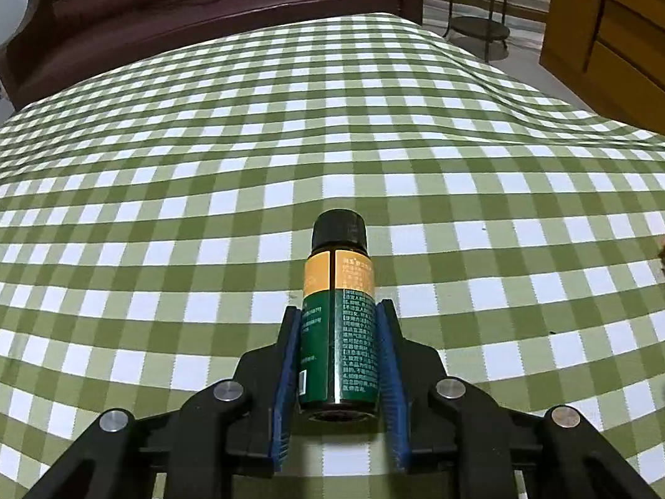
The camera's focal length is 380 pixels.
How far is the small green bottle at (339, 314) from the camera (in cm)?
10.9
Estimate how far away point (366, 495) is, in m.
0.097
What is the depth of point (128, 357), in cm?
13.1
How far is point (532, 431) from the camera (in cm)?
6.4
